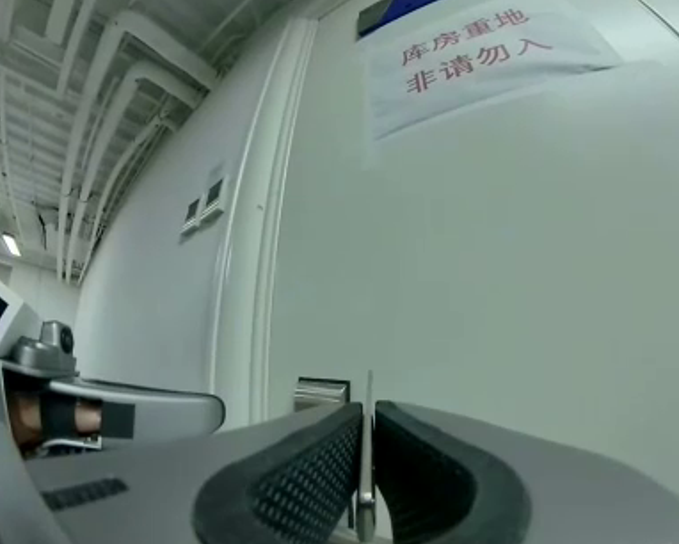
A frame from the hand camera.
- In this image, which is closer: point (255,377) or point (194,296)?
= point (255,377)
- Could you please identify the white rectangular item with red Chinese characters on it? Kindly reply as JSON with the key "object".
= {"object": "paper sign"}
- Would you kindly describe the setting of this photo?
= It is an indoor space with pale walls, a large pale door and exposed pipework overhead.
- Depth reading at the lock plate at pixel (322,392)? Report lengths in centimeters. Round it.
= 26
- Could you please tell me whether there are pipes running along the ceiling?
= Yes, there are pipes running along the ceiling.
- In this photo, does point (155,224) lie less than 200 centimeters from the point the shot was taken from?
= Yes
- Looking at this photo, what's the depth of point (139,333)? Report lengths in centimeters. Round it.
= 72
